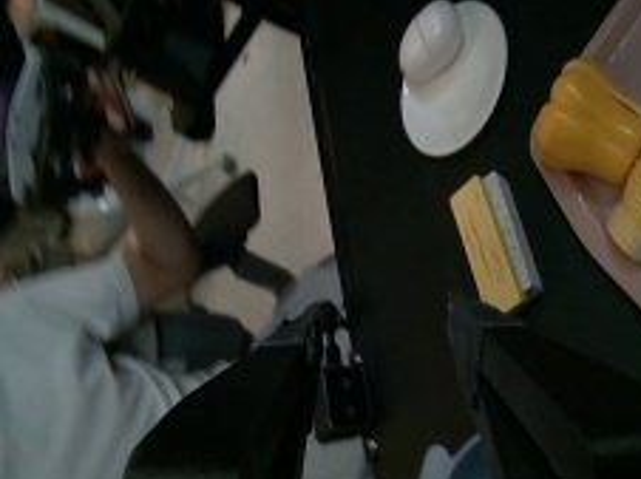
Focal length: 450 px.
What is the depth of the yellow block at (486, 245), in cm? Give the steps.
Actual size ~ 2.6 cm
Endpoints: (465, 254), (499, 241)
Size in the image = sqrt((499 - 465)**2 + (254 - 241)**2) = 36 px
Distance from the camera = focal length * actual size / size in the image = 450 * 2.6 / 36 = 32.5 cm
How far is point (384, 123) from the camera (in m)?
0.447
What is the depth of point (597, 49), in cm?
29.3
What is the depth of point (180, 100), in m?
0.689
